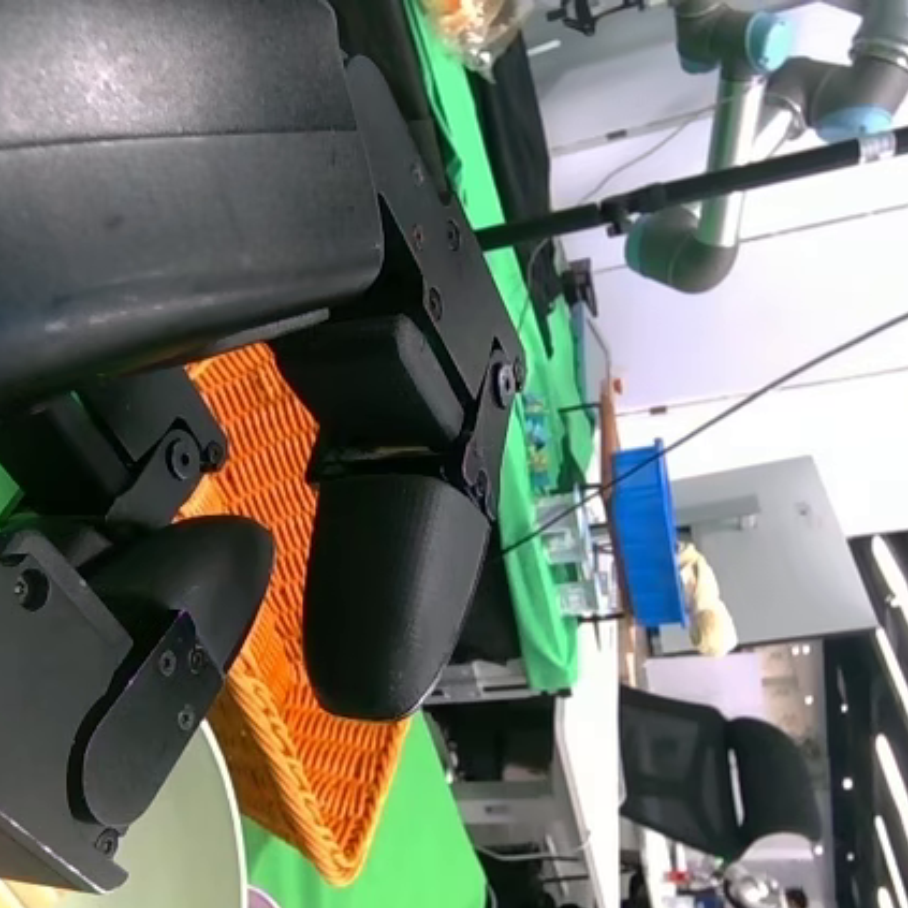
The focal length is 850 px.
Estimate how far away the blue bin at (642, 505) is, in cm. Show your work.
Real span: about 7.7 cm
Edges: (619, 539), (675, 532)
Span in pixels = sqrt((675 - 619)^2 + (539 - 532)^2) = 56 px
Distance = focal length * real span / span in pixels = 850 * 7.7 / 56 = 116.9 cm
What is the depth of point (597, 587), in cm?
121.9
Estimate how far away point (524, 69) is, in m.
1.307
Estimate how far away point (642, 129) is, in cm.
179.5
